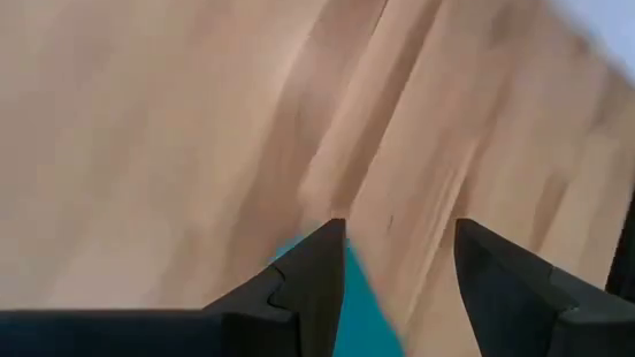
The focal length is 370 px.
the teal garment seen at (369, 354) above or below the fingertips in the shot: below
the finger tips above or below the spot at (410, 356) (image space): above
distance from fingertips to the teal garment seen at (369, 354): 225 millimetres
